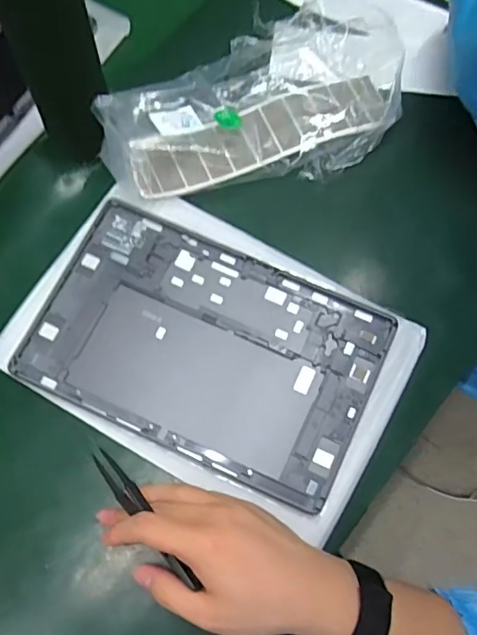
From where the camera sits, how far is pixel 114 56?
0.534 metres

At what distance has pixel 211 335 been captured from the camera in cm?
40.3

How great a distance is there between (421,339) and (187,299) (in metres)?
0.185

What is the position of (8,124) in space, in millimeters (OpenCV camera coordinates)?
(-205, -164, 491)

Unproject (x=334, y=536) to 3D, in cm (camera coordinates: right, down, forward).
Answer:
(6.9, 15.7, 34.2)

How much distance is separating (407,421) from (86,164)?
0.339 m

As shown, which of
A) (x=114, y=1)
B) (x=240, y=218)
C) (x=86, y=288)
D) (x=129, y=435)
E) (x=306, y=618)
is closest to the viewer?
(x=306, y=618)

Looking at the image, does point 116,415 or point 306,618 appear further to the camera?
point 116,415

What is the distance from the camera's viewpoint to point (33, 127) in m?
0.484

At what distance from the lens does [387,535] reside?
3.265 ft

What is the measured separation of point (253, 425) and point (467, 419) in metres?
0.907

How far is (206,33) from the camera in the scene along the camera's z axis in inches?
21.19

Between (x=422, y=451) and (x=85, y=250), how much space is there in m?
0.920

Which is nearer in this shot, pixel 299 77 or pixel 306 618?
pixel 306 618

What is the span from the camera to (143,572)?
0.298m

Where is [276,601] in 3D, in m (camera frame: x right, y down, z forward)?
(0.023, 0.169, 0.277)

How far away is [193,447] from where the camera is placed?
362mm

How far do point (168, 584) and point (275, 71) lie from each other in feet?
1.447

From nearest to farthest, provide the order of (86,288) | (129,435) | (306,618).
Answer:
1. (306,618)
2. (129,435)
3. (86,288)

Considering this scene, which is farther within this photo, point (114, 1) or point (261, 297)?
point (114, 1)

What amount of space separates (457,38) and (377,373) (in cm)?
27.2

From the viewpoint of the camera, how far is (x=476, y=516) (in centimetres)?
100.4

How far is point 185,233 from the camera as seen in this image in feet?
1.440
